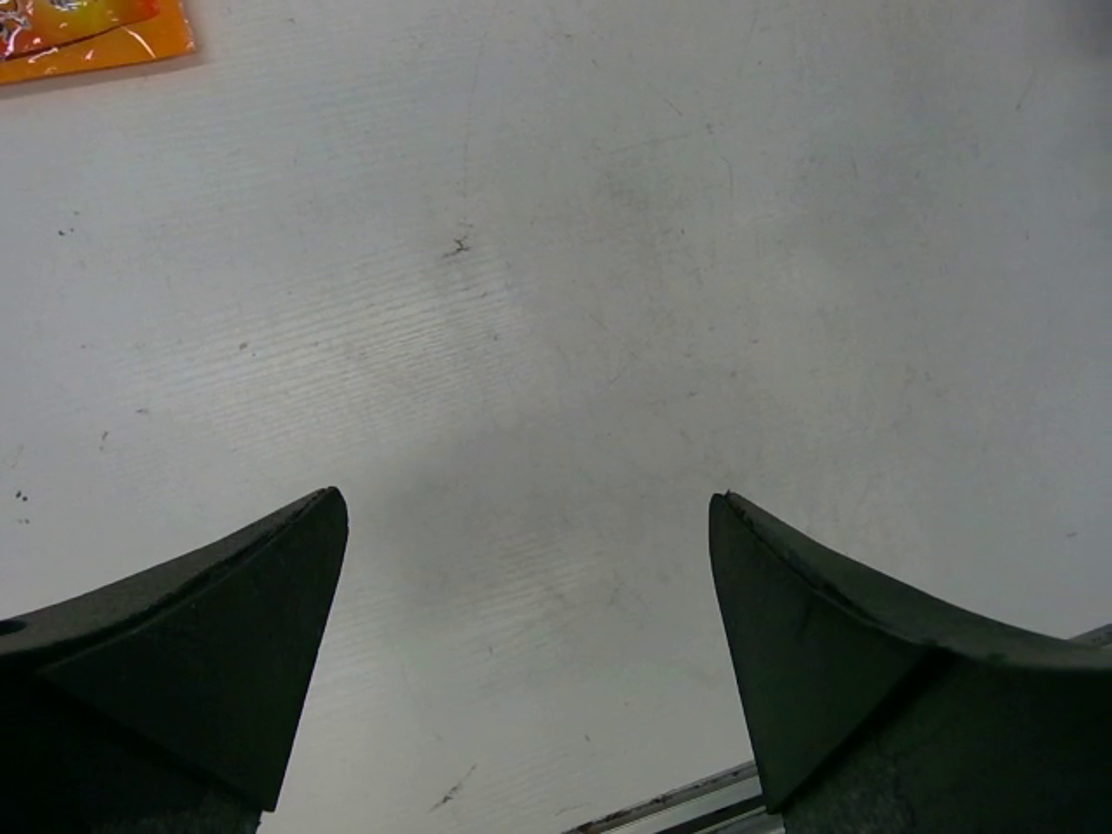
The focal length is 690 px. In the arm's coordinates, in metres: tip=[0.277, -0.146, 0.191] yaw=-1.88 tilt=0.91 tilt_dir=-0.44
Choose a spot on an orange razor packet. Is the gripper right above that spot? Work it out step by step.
Orange razor packet: pixel (47, 35)
Where the gripper would land: (486, 464)
Gap right in the image ≈ -0.182 m
Gap up in the image ≈ 0.174 m
Image right, in the arm's axes = (cos(yaw), sin(yaw)) = (cos(-1.88), sin(-1.88)) = (-0.304, -0.953)
Image up, in the arm's axes = (-sin(yaw), cos(yaw)) = (0.953, -0.304)
Move = gap right × image right + gap up × image up = -0.182 × (-0.304, -0.953) + 0.174 × (0.953, -0.304) = (0.221, 0.121) m
Goal = tip + move = (0.277, -0.146) + (0.221, 0.121) = (0.498, -0.025) m
Distance to move = √(0.221² + 0.121²) = 0.252 m
Lined up (within 0.02 m)? 0.252 ≥ 0.02, so no
